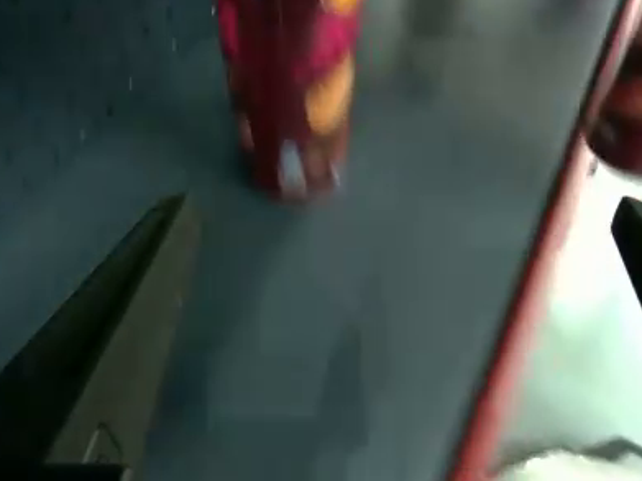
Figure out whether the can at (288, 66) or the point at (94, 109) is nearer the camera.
The can at (288, 66).
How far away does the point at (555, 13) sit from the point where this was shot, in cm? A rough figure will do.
46 centimetres.
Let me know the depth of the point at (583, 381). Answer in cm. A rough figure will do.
124 centimetres.
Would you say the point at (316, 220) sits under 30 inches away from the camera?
Yep.
